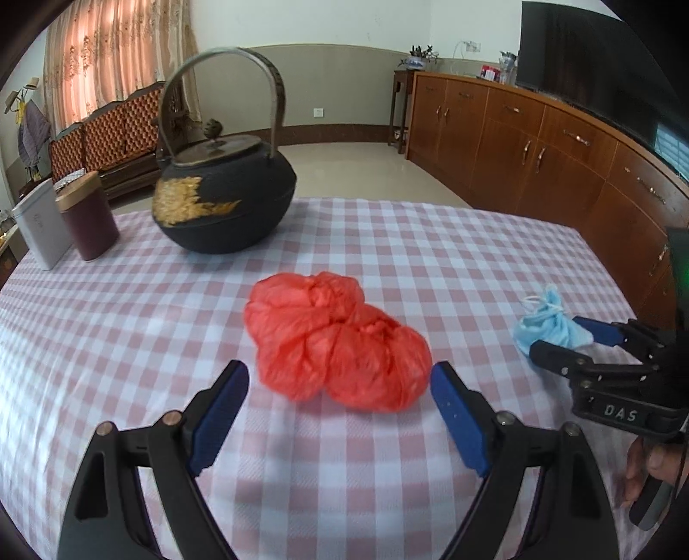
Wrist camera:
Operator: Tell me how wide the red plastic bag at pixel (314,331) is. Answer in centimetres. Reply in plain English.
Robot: The real width of the red plastic bag at pixel (314,331) is roughly 6.5cm.
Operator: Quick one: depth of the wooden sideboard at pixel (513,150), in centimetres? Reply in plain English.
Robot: The range from the camera to the wooden sideboard at pixel (513,150) is 90.5cm.
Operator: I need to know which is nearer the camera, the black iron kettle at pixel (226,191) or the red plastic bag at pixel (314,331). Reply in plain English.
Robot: From the camera's viewpoint, the closer of the black iron kettle at pixel (226,191) and the red plastic bag at pixel (314,331) is the red plastic bag.
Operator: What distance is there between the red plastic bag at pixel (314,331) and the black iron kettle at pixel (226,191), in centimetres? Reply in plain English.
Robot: The real-world distance between the red plastic bag at pixel (314,331) and the black iron kettle at pixel (226,191) is approximately 13.2cm.
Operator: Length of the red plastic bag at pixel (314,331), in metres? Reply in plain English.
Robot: From one end to the other, the red plastic bag at pixel (314,331) is roughly 0.098m.
